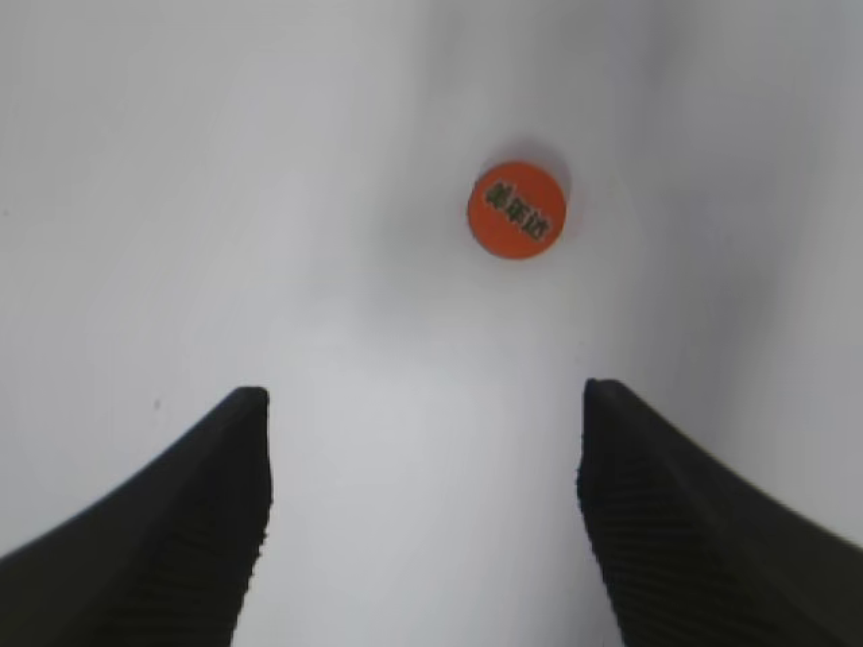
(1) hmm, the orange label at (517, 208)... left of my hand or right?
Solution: right
